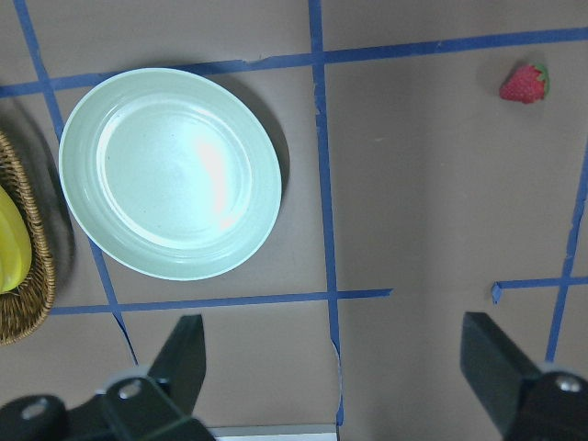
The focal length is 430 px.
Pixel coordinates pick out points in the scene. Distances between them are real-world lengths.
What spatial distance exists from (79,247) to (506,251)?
0.429 metres

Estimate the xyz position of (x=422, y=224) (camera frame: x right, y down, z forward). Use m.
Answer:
(0.116, 0.005, 0.414)

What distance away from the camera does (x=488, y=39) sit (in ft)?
1.135

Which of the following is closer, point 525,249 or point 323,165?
point 323,165

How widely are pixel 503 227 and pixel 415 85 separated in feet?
0.536

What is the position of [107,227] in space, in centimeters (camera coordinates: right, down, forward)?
(-18.4, 0.8, 40.7)

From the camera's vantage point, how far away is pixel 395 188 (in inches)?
15.75

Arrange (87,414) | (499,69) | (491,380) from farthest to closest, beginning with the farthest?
(499,69) → (491,380) → (87,414)

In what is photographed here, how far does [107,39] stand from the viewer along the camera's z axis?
35.5 cm

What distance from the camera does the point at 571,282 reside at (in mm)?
436

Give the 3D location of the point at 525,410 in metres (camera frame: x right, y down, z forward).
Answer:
(0.047, 0.040, 0.090)

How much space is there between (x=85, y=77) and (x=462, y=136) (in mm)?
331

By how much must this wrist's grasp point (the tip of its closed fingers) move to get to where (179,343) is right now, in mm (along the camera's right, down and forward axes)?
(-46, -3, -37)

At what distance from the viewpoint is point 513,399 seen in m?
0.109

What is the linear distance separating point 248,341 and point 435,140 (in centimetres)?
29.0

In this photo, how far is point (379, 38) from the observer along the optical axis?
348 mm

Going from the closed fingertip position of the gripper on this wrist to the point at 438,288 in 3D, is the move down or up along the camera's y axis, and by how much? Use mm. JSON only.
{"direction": "down", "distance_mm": 33}

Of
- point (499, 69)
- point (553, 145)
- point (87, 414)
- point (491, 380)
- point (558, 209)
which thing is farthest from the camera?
point (558, 209)

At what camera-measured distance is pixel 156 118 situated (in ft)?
1.223

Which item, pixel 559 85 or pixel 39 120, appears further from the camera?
pixel 39 120

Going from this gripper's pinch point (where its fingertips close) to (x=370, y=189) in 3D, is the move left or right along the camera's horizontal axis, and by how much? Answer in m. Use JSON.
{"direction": "right", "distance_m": 0.053}

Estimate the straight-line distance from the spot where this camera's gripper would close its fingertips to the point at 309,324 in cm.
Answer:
31.7

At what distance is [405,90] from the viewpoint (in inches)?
14.33

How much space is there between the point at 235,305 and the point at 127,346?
142mm

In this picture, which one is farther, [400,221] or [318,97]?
[400,221]

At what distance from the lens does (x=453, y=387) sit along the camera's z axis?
49.8 centimetres

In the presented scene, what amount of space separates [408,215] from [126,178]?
0.874ft
